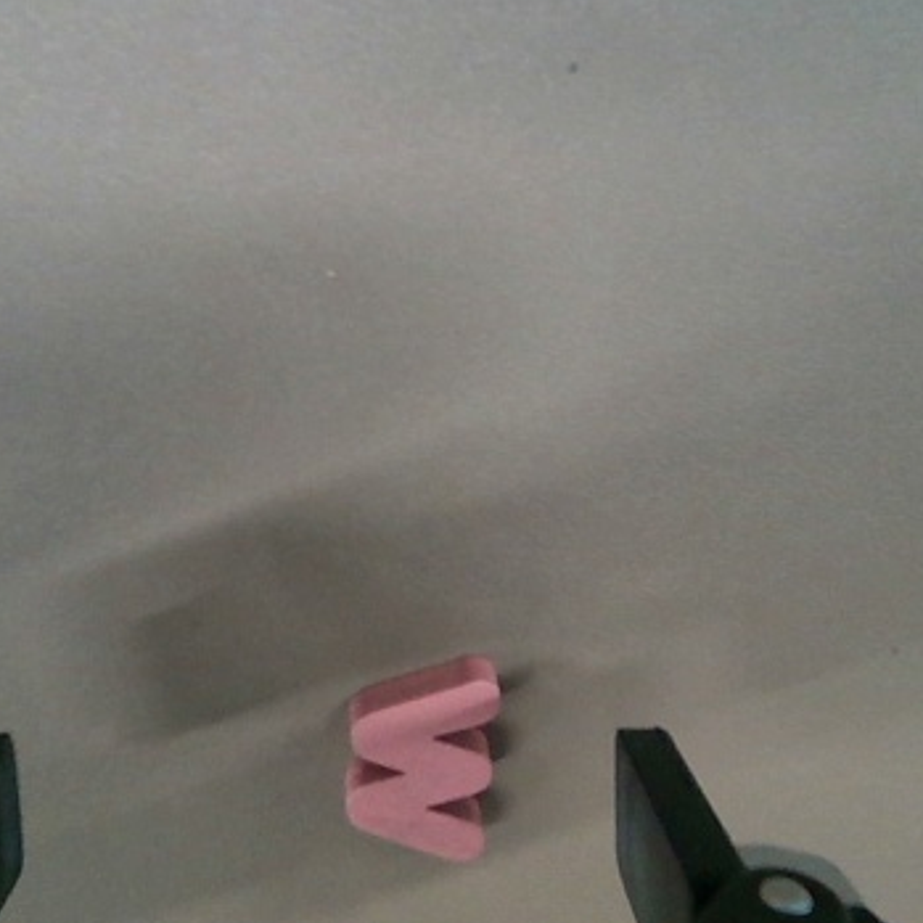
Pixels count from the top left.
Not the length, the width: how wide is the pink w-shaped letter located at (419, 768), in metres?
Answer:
roughly 0.022 m
